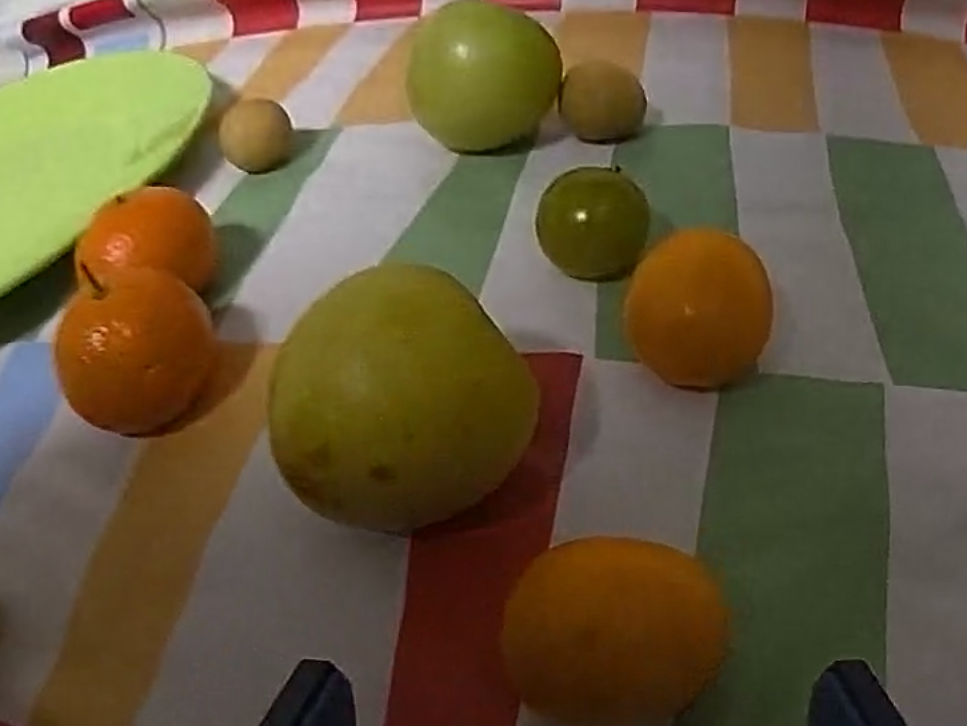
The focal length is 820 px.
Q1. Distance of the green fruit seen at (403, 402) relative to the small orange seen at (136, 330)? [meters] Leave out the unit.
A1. 0.079

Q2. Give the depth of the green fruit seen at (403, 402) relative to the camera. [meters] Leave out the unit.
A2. 0.129

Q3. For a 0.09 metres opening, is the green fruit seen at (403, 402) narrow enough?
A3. yes

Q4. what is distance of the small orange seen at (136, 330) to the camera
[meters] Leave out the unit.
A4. 0.161

